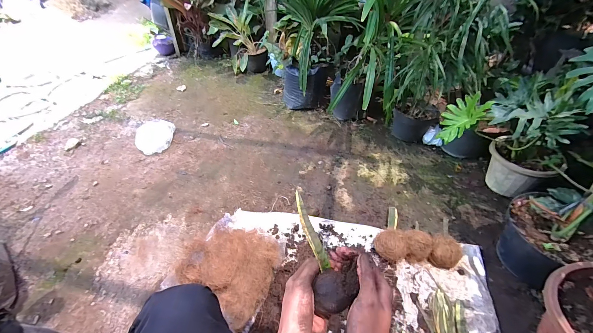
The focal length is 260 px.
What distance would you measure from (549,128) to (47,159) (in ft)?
6.749

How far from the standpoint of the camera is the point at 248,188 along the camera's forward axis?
1151 mm

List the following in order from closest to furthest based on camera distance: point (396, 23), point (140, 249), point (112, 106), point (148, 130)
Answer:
1. point (140, 249)
2. point (396, 23)
3. point (148, 130)
4. point (112, 106)

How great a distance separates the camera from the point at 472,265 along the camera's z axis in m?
0.869

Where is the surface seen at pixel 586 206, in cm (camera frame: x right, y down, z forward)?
(78.1, 10.7, 69.0)

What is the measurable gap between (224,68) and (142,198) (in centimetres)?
133.2

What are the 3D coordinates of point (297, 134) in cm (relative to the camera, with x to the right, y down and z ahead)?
(0.7, -17.6, 142.8)

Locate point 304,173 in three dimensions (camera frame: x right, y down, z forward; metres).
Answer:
(0.037, 0.035, 1.204)

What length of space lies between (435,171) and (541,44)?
2.787ft

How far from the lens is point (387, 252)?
0.838 metres

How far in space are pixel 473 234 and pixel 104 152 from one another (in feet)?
5.674

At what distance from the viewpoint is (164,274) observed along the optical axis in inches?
34.60

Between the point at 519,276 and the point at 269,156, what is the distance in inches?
41.67

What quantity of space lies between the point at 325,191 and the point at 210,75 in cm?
138.4

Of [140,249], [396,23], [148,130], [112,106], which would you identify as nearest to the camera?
[140,249]

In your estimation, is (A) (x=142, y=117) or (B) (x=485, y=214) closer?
(B) (x=485, y=214)

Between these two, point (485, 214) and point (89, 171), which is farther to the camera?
point (89, 171)

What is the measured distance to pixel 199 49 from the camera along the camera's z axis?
81.60 inches

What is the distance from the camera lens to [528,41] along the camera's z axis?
4.308ft

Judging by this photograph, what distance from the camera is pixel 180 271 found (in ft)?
2.566

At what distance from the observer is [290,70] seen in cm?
151.3

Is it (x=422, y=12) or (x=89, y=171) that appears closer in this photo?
(x=422, y=12)

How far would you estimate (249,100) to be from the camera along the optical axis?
168.8 cm
